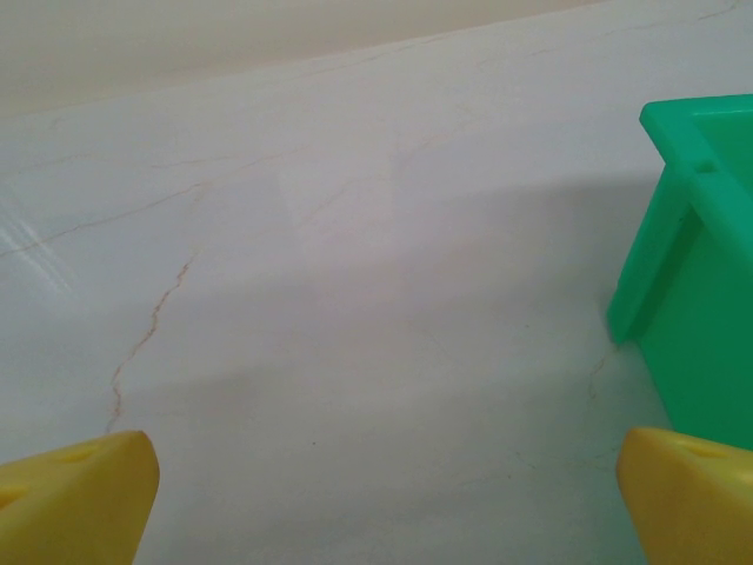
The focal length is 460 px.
- left/right shift for the green bin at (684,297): 8.9 cm to the right
- the green bin ahead of fingertips along the approach axis: 5.3 cm
- wrist frame vert delta from the gripper's centerline to the green bin: 0.9 cm up
